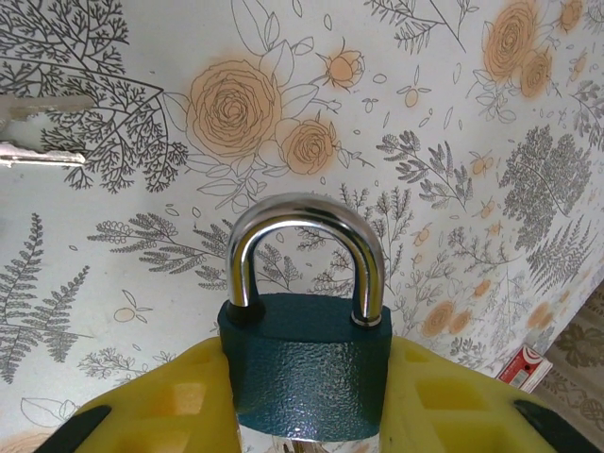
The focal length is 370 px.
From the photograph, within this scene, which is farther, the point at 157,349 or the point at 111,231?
the point at 157,349

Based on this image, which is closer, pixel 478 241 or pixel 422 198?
pixel 422 198

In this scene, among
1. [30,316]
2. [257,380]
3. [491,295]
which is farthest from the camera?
[491,295]

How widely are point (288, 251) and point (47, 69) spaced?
5.04 inches

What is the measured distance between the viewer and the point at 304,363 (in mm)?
78

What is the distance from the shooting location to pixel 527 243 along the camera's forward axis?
347mm

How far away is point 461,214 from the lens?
0.882 feet

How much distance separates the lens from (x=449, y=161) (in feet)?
0.771

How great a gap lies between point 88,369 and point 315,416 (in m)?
0.137

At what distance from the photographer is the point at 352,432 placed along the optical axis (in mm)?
86

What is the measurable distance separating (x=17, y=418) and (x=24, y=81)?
14.6 cm

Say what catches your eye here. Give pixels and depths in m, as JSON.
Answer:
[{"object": "steel shackle", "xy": [307, 212], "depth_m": 0.071}, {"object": "padlock", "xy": [307, 363], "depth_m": 0.078}]

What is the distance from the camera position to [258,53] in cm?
14.5

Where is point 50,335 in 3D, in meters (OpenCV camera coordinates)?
(-0.107, 0.046, 0.153)

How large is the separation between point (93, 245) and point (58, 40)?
74mm

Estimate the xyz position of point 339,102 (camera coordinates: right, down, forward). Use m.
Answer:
(0.016, -0.059, 0.174)

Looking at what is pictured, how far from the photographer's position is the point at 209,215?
16.6cm

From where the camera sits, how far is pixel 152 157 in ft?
0.468
